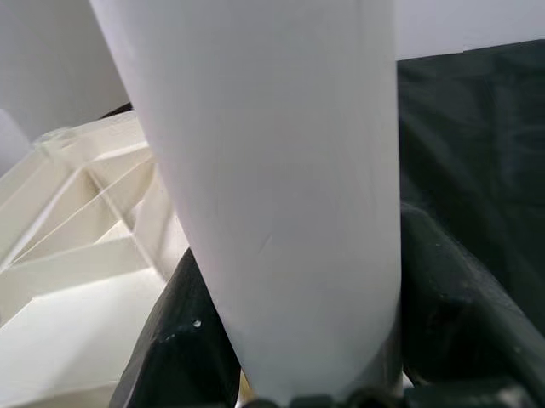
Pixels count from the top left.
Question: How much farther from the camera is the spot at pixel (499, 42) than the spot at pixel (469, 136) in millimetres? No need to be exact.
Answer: 118 millimeters

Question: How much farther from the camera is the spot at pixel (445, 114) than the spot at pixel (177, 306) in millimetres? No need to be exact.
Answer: 267 millimeters

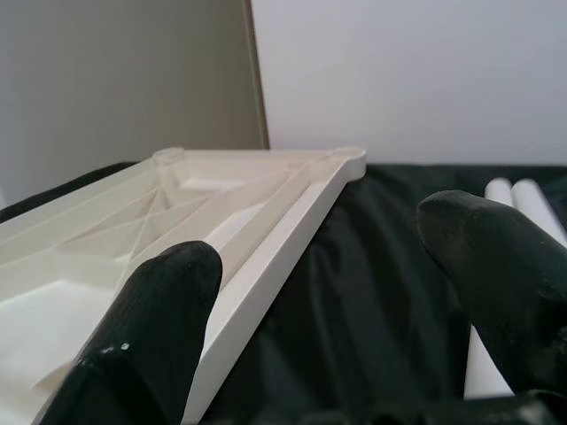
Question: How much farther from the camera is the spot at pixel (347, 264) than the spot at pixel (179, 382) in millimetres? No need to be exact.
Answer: 248 millimeters

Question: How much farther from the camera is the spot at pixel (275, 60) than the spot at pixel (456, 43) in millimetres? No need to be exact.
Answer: 98 millimeters

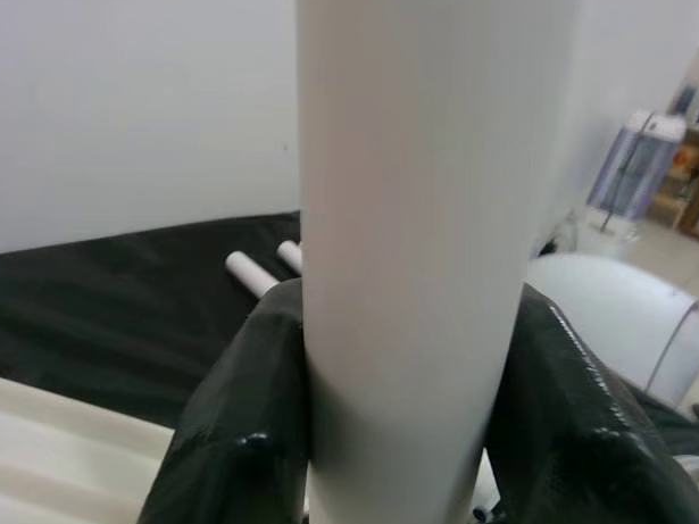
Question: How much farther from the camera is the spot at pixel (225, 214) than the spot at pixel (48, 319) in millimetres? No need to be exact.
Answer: 267 millimeters

